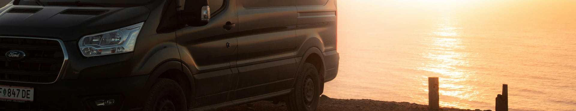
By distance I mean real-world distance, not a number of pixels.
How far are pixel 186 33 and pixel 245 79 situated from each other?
1.17m

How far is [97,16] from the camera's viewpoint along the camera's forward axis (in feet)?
15.8

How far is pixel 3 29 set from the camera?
4824 millimetres

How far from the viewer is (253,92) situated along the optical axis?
6.64 m

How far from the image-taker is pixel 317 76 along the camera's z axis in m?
8.21

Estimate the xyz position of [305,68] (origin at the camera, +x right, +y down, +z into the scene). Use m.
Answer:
(0.21, 0.16, 7.77)

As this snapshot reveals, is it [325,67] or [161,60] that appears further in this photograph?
[325,67]

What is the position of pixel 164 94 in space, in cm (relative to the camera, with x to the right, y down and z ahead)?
(-97, 30, 519)

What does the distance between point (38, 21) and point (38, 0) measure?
0.82 metres

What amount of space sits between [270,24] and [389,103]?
459cm

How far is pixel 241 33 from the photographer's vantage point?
620cm

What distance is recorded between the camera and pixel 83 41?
4645 mm

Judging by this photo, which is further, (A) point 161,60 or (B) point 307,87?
(B) point 307,87

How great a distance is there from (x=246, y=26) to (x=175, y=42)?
115 cm

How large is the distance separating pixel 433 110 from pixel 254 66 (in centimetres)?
455

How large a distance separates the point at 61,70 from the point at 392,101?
25.5ft

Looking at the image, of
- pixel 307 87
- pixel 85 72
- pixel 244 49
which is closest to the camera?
pixel 85 72

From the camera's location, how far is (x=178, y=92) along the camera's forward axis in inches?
211

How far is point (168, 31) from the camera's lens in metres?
5.18

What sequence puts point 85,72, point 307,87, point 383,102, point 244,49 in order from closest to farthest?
1. point 85,72
2. point 244,49
3. point 307,87
4. point 383,102

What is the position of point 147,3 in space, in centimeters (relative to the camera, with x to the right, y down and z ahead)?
(-110, -41, 517)

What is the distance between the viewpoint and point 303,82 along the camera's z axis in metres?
7.81

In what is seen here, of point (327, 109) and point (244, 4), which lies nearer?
point (244, 4)
